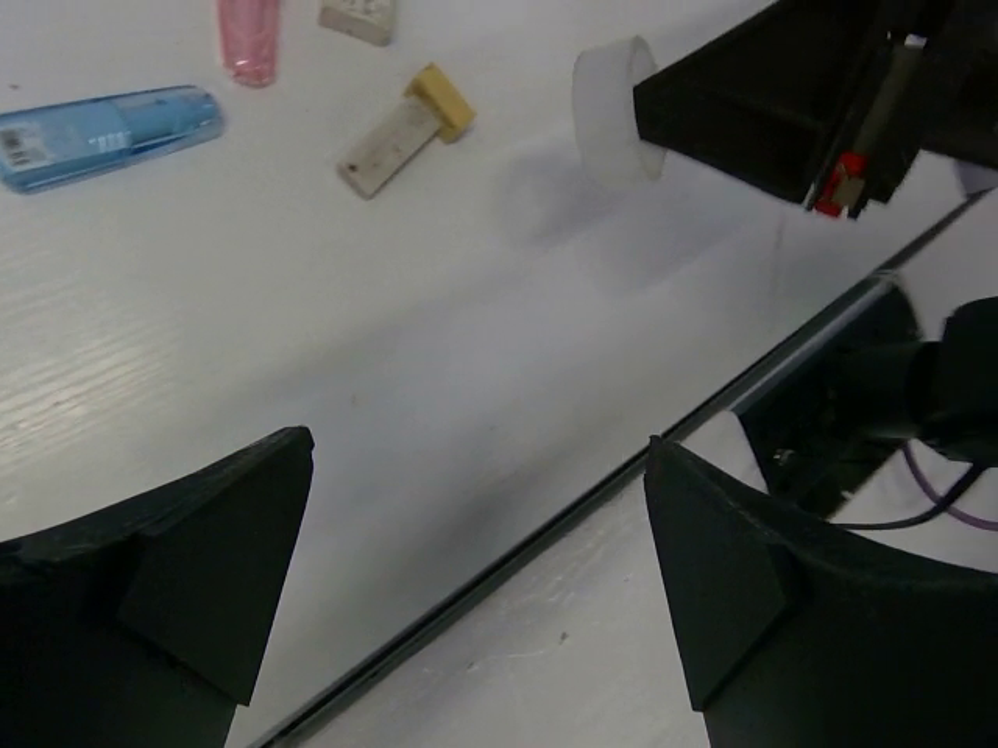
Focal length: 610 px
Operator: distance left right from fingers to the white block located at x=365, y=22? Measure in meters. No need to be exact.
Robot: left: 0.06 m
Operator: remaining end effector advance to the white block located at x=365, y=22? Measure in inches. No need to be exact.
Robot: 9 in
